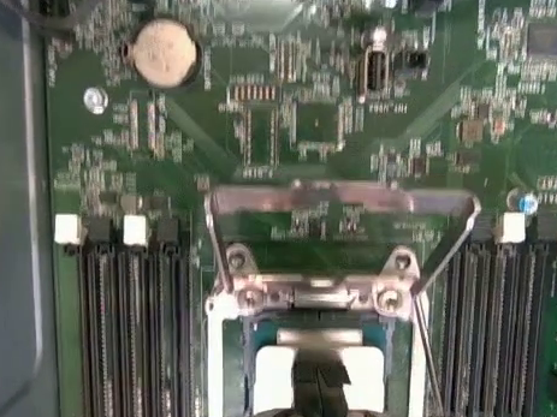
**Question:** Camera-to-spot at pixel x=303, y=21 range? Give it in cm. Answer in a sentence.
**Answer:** The spot at pixel x=303, y=21 appears at a camera distance of 15.3 cm.

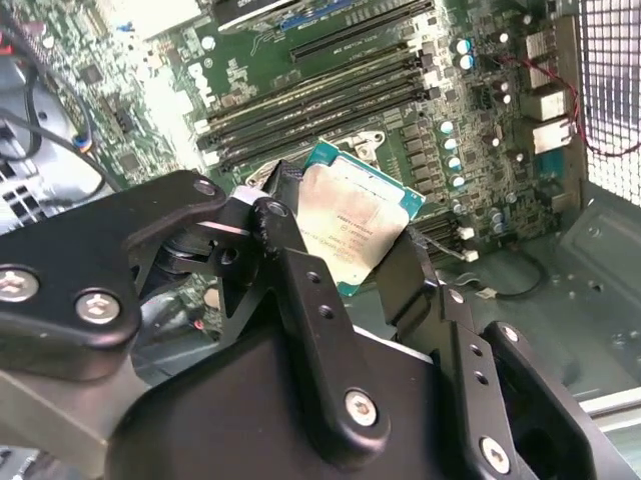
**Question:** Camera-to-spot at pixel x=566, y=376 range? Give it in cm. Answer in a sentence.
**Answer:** The spot at pixel x=566, y=376 appears at a camera distance of 20.8 cm.

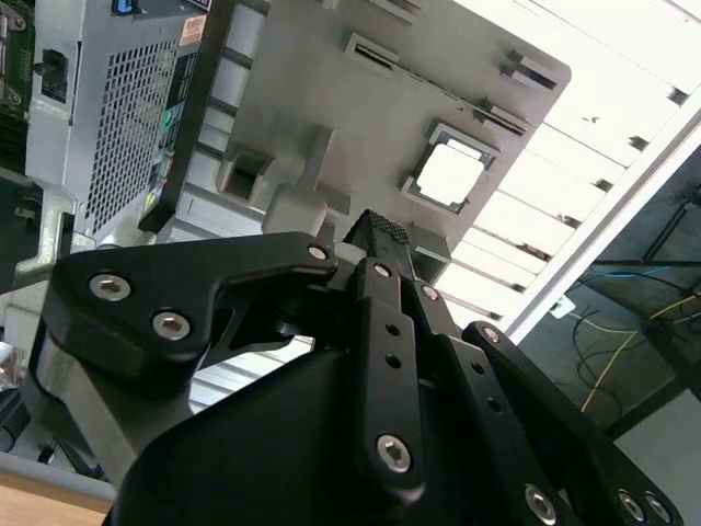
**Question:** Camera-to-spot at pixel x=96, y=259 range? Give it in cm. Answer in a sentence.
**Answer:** The spot at pixel x=96, y=259 appears at a camera distance of 7.9 cm.

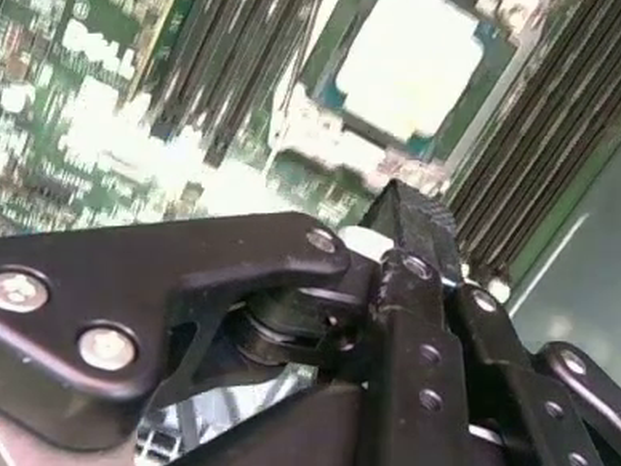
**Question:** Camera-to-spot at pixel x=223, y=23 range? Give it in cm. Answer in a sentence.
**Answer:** The spot at pixel x=223, y=23 appears at a camera distance of 23.2 cm.

